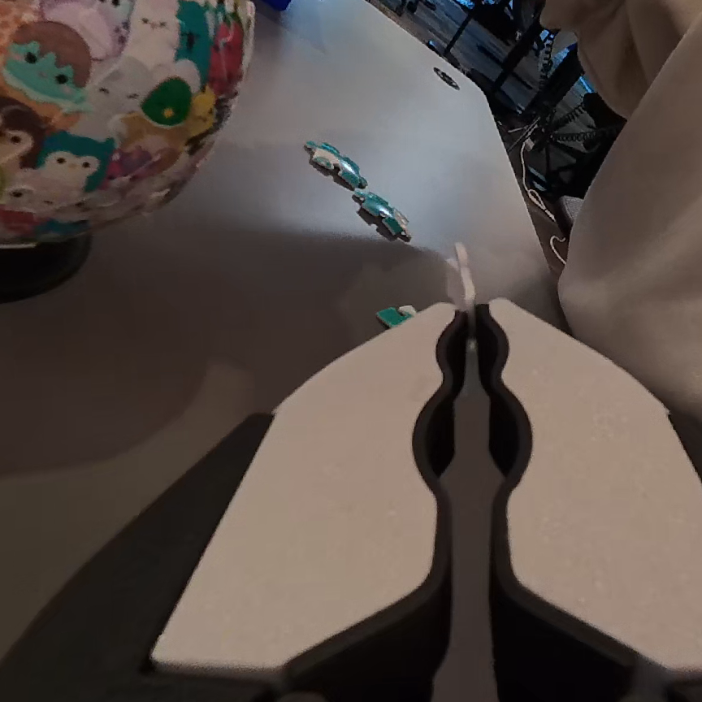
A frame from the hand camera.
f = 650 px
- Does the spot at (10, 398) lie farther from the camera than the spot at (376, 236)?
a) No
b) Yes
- a) No
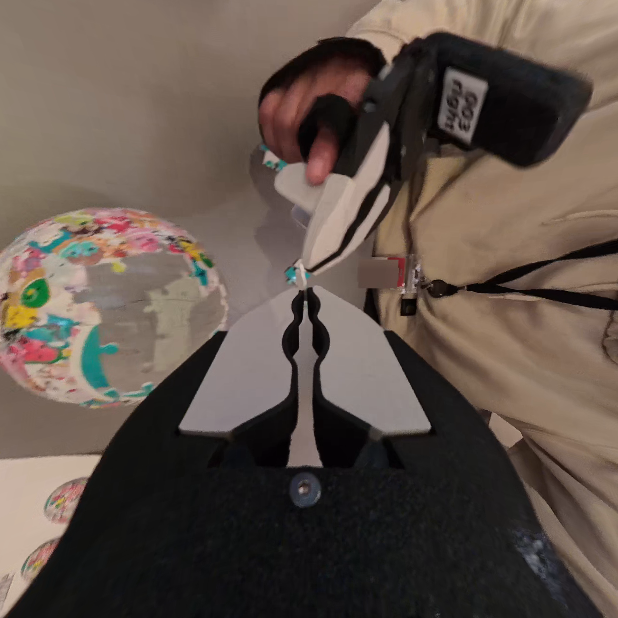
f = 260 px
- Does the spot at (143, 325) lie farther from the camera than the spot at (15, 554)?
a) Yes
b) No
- b) No
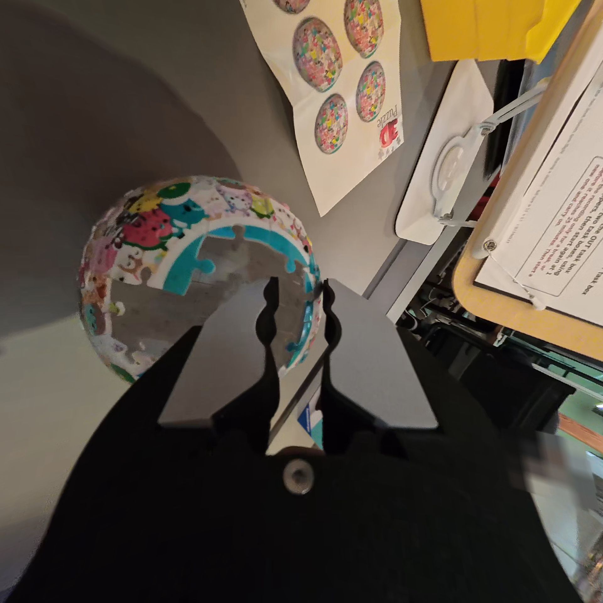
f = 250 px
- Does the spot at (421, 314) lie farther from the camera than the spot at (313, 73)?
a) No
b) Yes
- b) Yes
